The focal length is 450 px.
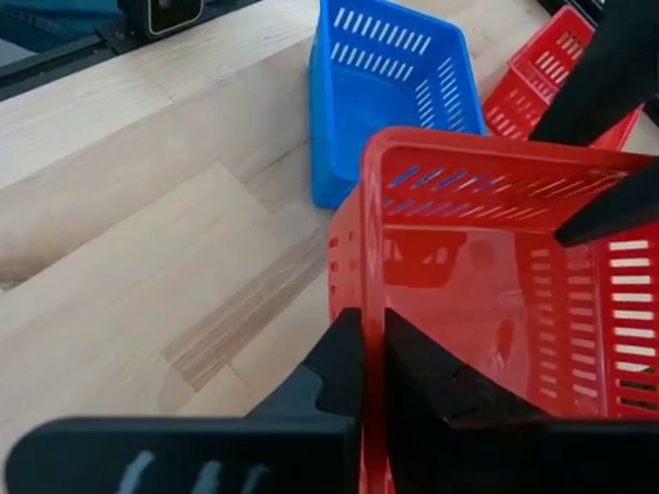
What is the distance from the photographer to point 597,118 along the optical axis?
0.14 m

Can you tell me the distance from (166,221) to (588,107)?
0.652 ft

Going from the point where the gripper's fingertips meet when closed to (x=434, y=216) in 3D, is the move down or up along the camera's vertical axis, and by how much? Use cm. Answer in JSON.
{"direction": "up", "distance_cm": 3.0}

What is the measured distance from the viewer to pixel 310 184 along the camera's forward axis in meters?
0.29

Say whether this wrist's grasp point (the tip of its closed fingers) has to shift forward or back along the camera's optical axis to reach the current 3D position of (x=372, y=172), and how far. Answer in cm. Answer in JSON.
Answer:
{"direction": "back", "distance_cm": 1.9}

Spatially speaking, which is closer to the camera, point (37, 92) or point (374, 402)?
point (374, 402)

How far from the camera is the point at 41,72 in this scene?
0.24 meters

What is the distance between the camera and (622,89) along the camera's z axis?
0.14 m

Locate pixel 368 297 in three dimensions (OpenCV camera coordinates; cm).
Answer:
(0.8, 1.0, 8.8)

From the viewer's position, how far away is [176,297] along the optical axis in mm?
226

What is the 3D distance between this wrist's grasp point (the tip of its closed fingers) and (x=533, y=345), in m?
0.09

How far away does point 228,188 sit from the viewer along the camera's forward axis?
263 mm

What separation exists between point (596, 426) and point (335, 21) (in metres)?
0.32

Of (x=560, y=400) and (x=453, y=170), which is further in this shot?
(x=560, y=400)

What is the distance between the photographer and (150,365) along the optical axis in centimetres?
20.9

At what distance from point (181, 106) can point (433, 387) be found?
0.838 ft

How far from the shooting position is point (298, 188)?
0.926 ft

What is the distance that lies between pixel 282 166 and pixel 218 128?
0.149 ft

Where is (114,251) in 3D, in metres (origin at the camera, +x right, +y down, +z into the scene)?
(-0.109, 0.002, 0.223)

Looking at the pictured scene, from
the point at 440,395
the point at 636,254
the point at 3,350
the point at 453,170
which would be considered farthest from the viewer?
the point at 3,350

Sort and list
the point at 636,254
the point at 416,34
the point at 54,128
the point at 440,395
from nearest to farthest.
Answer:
the point at 440,395 < the point at 636,254 < the point at 54,128 < the point at 416,34

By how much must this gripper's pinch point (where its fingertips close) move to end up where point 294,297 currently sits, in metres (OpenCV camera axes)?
(-0.029, 0.009, 0.143)

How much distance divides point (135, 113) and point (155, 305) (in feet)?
0.38

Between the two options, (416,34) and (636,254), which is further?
(416,34)

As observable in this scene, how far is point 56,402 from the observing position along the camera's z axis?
18.8 cm

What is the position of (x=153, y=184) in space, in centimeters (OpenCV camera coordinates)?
(-9.8, -3.5, 24.5)

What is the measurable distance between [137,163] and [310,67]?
143 millimetres
